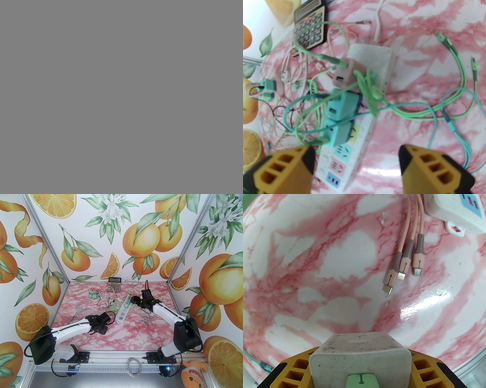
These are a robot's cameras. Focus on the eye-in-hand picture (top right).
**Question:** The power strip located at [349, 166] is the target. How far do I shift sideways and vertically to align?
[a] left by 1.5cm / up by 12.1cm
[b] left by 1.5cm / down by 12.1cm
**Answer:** b

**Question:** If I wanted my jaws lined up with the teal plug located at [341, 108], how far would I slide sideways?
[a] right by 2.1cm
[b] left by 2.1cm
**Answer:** b

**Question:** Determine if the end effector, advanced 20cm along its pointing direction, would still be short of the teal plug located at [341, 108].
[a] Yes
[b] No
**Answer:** b

